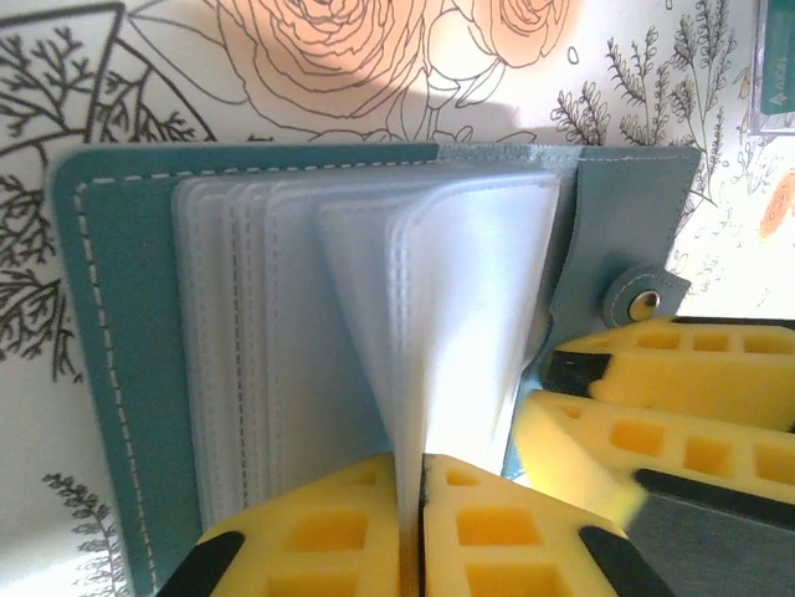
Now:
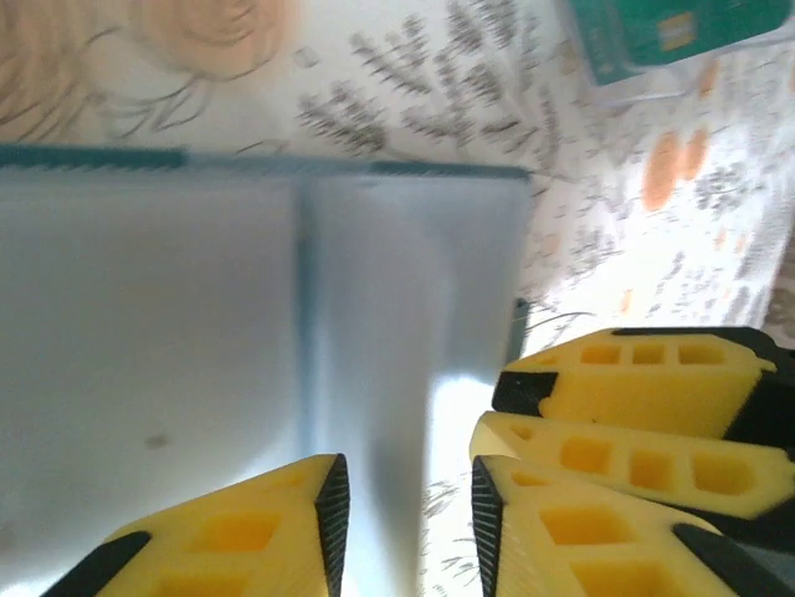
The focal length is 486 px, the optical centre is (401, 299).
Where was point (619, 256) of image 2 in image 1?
[726, 283]
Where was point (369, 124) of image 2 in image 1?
[596, 127]
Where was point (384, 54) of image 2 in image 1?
[625, 60]
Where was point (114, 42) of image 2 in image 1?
[454, 20]
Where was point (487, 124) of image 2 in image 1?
[672, 140]
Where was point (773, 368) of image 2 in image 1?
moved
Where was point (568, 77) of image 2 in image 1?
[740, 103]
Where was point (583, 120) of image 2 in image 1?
[739, 146]
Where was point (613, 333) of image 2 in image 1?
moved
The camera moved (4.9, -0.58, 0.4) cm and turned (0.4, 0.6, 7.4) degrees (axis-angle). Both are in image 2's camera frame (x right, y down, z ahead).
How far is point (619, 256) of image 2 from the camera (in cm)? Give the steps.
Match in image 1: (726, 283)
Lens distortion: small
Without the rotation = (726, 283) rotated by (-0.4, -0.6, -7.4) degrees = (714, 245)
Disparity in x = 714 - 619 = 95 px
Pixels from centre = 714 - 401 = 313 px
Depth = (focal length * move right - pixels from centre * move ahead) / disparity = (486 * 4.9 - 313 * 0.4) / 95 = (2381.4 - 125.2) / 95 = 2256.2 / 95 = 23.7 cm
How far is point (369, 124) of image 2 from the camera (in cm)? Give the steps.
Match in image 1: (596, 127)
Lens distortion: small
Without the rotation = (596, 127) rotated by (-0.4, -0.6, -7.4) degrees = (566, 108)
Disparity in x = 566 - 369 = 197 px
Pixels from centre = 566 - 401 = 165 px
Depth = (focal length * move right - pixels from centre * move ahead) / disparity = (486 * 4.9 - 165 * 0.4) / 197 = (2381.4 - 66) / 197 = 2315.4 / 197 = 11.8 cm
